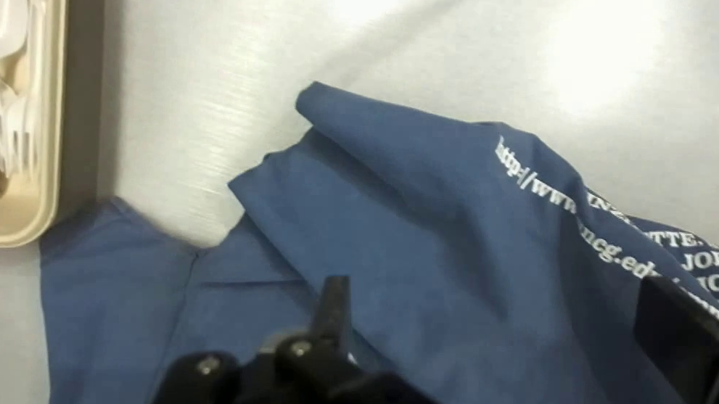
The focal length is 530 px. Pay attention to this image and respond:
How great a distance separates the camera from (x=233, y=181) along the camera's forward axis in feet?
1.102

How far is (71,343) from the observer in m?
0.344

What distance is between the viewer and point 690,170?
0.338 metres

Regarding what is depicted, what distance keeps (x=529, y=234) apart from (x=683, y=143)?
134 millimetres

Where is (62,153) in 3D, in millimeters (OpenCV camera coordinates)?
(-179, -29, 334)

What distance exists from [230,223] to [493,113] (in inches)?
7.29

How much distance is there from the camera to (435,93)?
34.4 cm

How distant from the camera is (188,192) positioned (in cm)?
35.1

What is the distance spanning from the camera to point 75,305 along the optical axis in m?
0.342

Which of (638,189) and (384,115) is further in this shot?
(638,189)

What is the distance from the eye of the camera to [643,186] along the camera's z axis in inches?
13.32

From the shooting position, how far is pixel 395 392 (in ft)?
0.302

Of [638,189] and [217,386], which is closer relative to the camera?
[217,386]

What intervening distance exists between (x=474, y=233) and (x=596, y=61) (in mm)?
145

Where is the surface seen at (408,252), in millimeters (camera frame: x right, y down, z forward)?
(30, 31, 323)

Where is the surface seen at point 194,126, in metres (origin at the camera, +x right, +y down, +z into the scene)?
(-0.106, -0.048, 0.350)

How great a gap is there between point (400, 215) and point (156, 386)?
19.1cm

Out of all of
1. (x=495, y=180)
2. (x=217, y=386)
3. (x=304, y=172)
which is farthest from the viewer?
(x=304, y=172)

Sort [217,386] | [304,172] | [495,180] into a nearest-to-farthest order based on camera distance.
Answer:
[217,386]
[495,180]
[304,172]

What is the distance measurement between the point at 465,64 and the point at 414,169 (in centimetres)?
9.1

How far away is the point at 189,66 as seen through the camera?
35.0 cm

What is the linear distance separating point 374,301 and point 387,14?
182 millimetres

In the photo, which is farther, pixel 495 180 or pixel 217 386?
pixel 495 180
